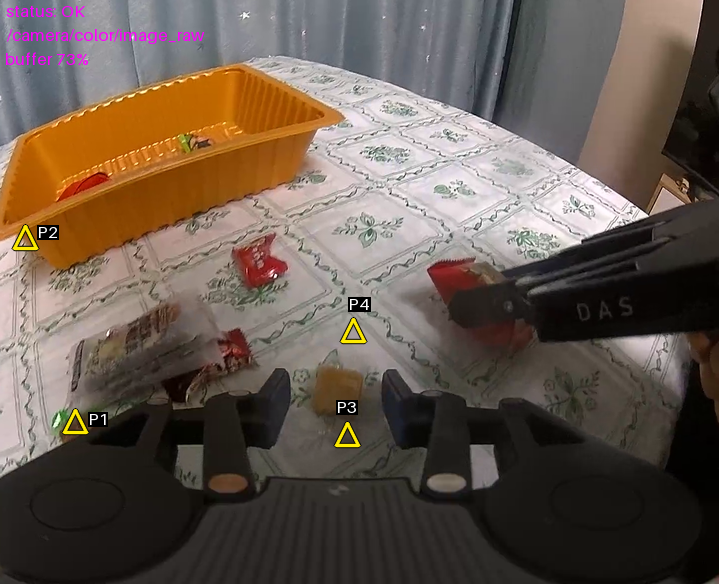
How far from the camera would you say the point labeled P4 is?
~20.1 centimetres
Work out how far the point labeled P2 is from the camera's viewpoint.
~16.5 centimetres
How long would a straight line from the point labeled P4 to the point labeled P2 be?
~22.0 centimetres
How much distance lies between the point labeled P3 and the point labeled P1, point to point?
~13.1 centimetres
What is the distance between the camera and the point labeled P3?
~16.0 centimetres
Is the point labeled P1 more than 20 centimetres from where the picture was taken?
no
